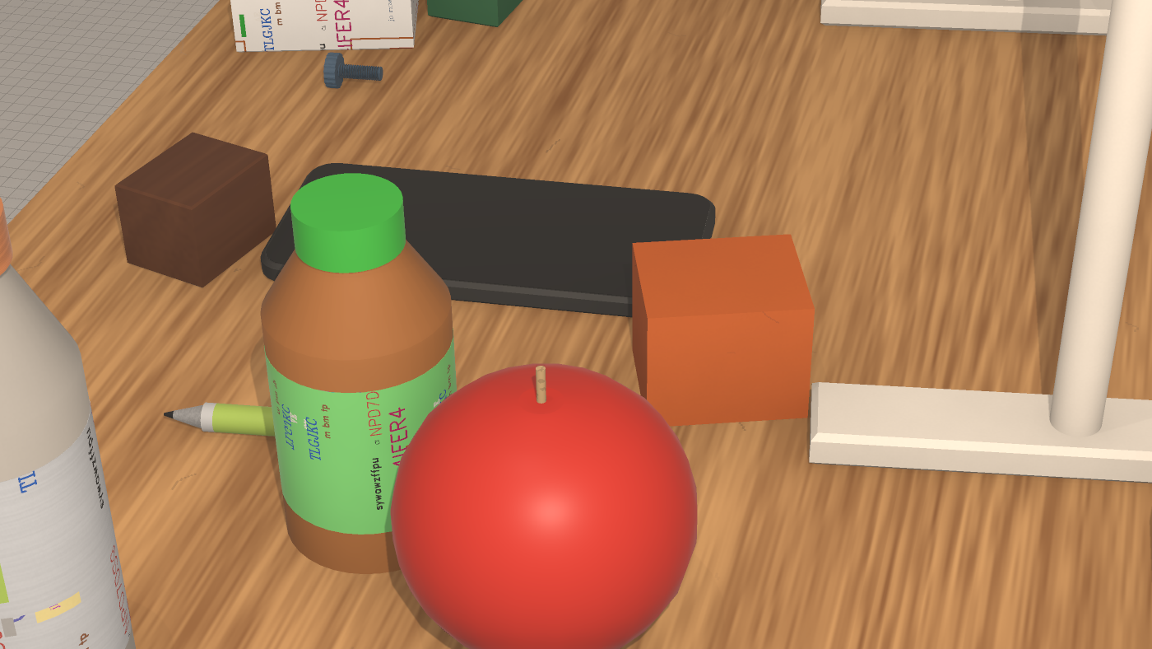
Question: Find which of the bottle at pixel (351, 366) and the bolt at pixel (346, 71) lies farther from the camera.
Answer: The bolt, it's more distant.

Question: What's the z-distance of the block at pixel (722, 329) from the camera?
Answer: Roughly 0.616 metres from the viewpoint.

Question: Between the block at pixel (722, 329) and the bolt at pixel (346, 71), what's the distance?
Answer: Estimated: 0.266 metres.

Question: What's the z-distance of pixel (945, 289) from the camera?
Answer: Somewhere near 0.697 metres.

Question: which is nearer, pixel (232, 414) or pixel (1130, 121)
Answer: The closer one is pixel (1130, 121).

Question: Depth estimate for pixel (866, 11), please.
Answer: It's about 0.858 metres away.

Question: Estimate the camera's range to pixel (1112, 249).
Answer: Maybe 0.571 metres.

